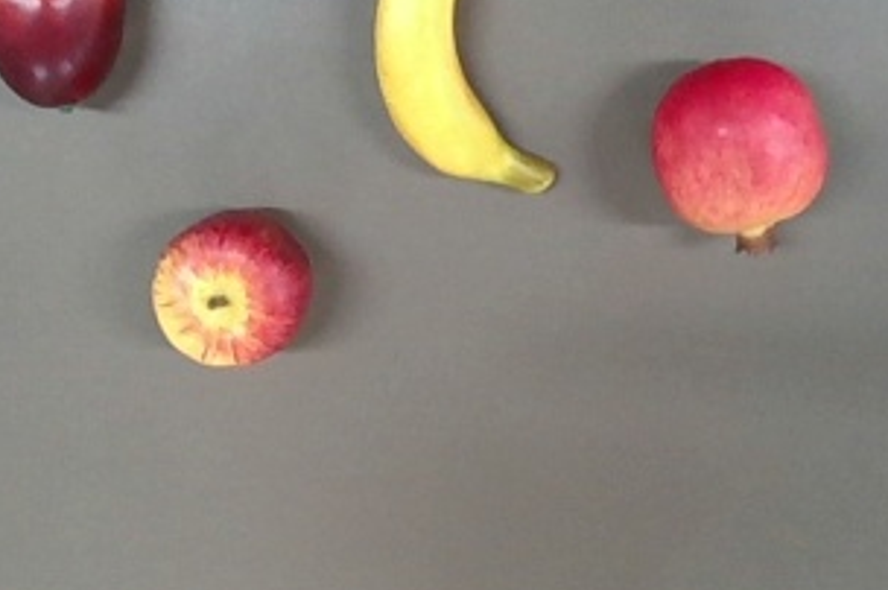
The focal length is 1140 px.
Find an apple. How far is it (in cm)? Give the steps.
Location: (235, 284)
Opposite edges: (160, 326), (304, 254)
Size in the image = sqrt((304 - 160)^2 + (326 - 254)^2) = 161 px
True size ≈ 7.2 cm
Distance = focal length * true size / size in the image = 1140 * 7.2 / 161 = 51.0 cm
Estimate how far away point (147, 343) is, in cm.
57.7
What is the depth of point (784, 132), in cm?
47.4
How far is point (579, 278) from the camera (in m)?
0.563
